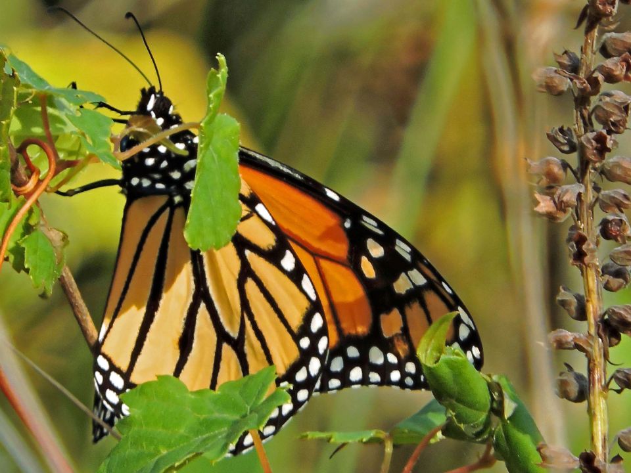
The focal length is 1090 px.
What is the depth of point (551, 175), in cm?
15.0
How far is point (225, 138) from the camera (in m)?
0.161
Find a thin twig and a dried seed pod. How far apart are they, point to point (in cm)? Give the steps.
Thin twig: at (591, 267), depth: about 14.5 cm
Dried seed pod: at (551, 81), depth: about 14.9 cm
Offset across the image: about 2.6 cm
Depth offset = 14.9 - 14.5 = 0.4 cm
Distance = sqrt(offset across the image^2 + depth offset^2) = sqrt(2.6^2 + 0.4^2) = 2.6 cm
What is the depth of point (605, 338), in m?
0.145
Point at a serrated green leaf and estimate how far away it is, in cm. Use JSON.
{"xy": [215, 173], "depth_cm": 16.1}
